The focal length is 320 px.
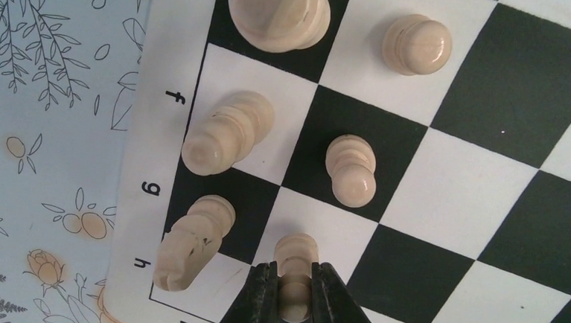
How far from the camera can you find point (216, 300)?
13.7 cm

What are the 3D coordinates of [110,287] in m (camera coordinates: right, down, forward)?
(-0.078, 0.056, 0.143)

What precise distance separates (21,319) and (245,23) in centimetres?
19.7

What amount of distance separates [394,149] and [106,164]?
4.17 inches

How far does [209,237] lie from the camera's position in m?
0.10

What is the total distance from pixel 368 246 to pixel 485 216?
0.132 feet

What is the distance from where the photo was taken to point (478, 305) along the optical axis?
119 millimetres

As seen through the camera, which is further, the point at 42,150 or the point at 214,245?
the point at 42,150

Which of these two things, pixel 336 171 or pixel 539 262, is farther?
pixel 539 262

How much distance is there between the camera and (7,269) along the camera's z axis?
0.494 ft

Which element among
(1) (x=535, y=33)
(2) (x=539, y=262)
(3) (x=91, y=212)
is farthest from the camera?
(3) (x=91, y=212)

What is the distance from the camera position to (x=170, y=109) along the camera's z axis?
0.361 feet

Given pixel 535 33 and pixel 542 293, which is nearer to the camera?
pixel 535 33

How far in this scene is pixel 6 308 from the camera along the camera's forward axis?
6.30 inches

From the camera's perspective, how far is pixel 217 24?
99mm

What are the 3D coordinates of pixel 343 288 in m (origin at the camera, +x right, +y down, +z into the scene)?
(0.013, 0.029, 0.073)

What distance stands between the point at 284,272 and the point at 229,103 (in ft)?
0.18

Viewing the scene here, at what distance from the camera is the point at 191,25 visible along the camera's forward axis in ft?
0.33

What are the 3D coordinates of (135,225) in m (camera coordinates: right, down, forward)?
(-0.060, 0.026, 0.129)

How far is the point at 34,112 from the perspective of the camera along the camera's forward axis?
12.0cm

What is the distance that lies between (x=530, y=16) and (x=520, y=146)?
0.04 metres

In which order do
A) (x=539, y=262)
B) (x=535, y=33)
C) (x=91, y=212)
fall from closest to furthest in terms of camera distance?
1. (x=535, y=33)
2. (x=539, y=262)
3. (x=91, y=212)

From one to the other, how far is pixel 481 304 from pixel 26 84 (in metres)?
0.19
